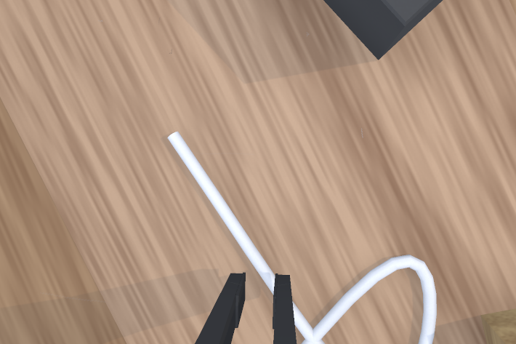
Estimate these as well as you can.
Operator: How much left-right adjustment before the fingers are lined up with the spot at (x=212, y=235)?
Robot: left 2.3 cm
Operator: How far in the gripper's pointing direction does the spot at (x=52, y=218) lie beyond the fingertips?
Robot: 2.4 cm
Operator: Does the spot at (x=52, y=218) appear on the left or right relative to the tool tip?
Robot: left
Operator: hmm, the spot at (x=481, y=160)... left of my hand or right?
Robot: right
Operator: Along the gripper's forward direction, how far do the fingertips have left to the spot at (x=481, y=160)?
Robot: 0.5 cm
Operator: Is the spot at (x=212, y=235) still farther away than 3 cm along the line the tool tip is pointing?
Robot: no
